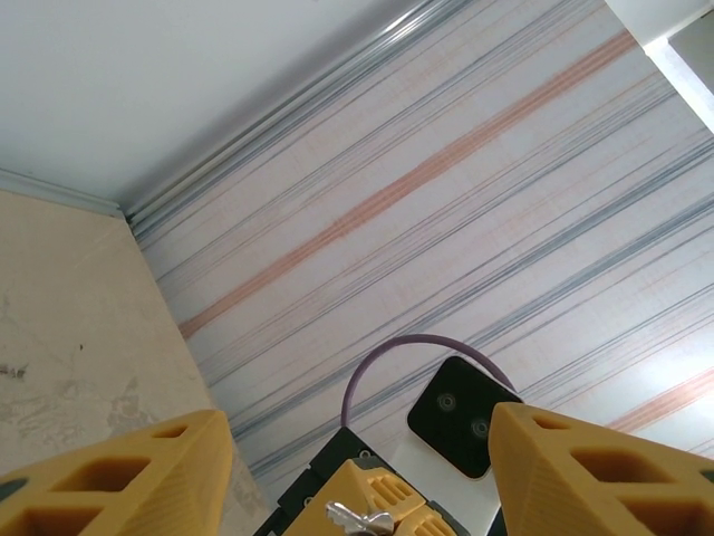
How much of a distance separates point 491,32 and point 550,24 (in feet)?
0.34

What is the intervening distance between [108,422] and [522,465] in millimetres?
596

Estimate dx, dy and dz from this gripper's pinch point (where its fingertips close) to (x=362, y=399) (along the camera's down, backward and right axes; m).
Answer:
(0.205, -0.683, 0.016)

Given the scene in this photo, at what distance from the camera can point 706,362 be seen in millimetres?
680

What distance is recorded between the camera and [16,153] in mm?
674

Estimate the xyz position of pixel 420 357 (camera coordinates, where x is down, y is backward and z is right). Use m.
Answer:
(0.162, -0.764, 0.118)

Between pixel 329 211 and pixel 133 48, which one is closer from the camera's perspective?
pixel 133 48

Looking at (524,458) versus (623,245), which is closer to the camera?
(524,458)

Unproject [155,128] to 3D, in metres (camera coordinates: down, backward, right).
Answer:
(-0.249, -0.791, -0.361)

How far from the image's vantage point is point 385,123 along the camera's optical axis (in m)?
0.81

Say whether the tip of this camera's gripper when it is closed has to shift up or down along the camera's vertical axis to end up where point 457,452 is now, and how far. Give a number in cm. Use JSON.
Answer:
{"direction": "down", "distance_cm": 5.2}

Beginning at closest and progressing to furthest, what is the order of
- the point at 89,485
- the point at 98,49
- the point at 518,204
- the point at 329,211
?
the point at 89,485 < the point at 98,49 < the point at 518,204 < the point at 329,211

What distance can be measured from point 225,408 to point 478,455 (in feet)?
2.36

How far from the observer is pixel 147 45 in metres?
0.62

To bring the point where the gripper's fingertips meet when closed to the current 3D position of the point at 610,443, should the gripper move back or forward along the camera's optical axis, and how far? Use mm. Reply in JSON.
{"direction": "back", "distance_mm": 22}

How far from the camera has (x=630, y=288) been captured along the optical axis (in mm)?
709

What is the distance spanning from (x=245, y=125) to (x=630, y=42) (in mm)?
710

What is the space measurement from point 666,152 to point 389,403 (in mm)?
631

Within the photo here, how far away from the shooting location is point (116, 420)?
55.4cm

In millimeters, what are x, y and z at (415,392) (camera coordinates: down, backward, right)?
(222, -760, 110)

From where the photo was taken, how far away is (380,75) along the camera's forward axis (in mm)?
822

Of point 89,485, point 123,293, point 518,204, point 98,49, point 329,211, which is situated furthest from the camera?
point 329,211

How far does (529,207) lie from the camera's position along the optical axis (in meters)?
0.75

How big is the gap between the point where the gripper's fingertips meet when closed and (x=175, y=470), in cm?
3.8

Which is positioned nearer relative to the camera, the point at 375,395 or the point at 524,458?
the point at 524,458

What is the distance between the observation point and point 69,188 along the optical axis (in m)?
0.79

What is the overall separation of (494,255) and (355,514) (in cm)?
68.9
